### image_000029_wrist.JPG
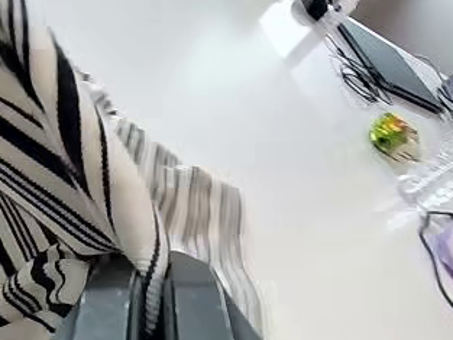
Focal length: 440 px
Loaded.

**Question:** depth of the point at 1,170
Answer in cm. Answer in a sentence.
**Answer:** The point at 1,170 has a depth from the camera of 8.6 centimetres.

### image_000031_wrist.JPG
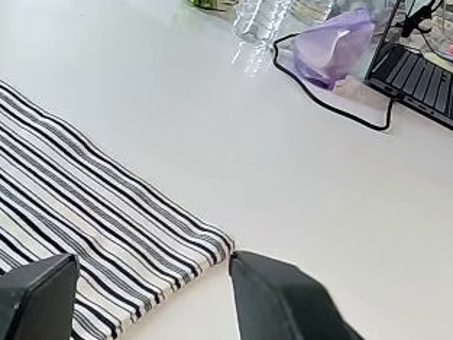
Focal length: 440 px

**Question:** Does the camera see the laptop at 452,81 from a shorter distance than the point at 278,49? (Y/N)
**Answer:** N

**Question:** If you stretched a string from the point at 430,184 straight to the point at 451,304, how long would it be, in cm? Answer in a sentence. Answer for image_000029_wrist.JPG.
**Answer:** From the point at 430,184 to the point at 451,304 it is 19.0 centimetres.

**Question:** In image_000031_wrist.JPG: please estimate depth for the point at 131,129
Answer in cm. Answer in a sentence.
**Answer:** As far as I can tell, the point at 131,129 is 37.2 centimetres from the camera.

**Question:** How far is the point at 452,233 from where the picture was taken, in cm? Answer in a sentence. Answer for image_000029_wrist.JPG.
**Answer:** The camera is separated from the point at 452,233 by 65.2 centimetres.

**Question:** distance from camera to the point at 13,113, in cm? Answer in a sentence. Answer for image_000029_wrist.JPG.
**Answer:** Relative to the camera, the point at 13,113 sits at a depth of 8.1 centimetres.

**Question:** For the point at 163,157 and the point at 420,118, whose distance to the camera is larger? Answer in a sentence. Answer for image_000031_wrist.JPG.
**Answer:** As for the point at 163,157 and the point at 420,118, the farther away is the point at 420,118.

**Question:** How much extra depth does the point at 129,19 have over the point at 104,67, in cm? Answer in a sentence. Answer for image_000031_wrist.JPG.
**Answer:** The point at 129,19 sits deeper in the scene than the point at 104,67, by 13.0 centimetres.

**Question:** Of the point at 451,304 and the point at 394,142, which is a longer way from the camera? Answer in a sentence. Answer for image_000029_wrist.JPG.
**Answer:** Between the point at 451,304 and the point at 394,142, the greater distance from the camera belongs to the point at 394,142.

